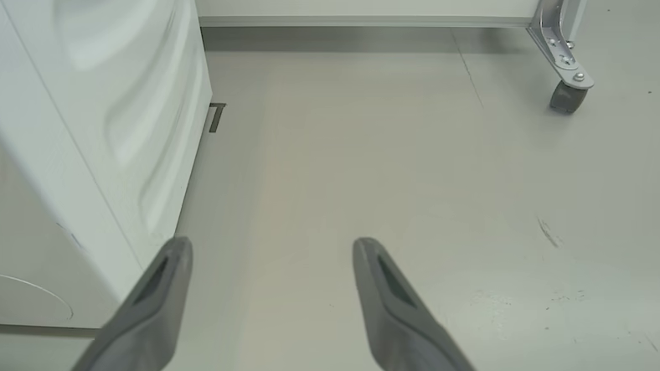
what depth is pixel [533, 358] at
Answer in cm. Digits only.
43.0
what depth is pixel [353, 136] at
Answer in cm. Digits only.
72.6
what depth is the caster at [567, 97] at
Answer in cm. Digits only.
76.5
what depth is pixel [193, 111] at
Answer in cm. Digits only.
64.1
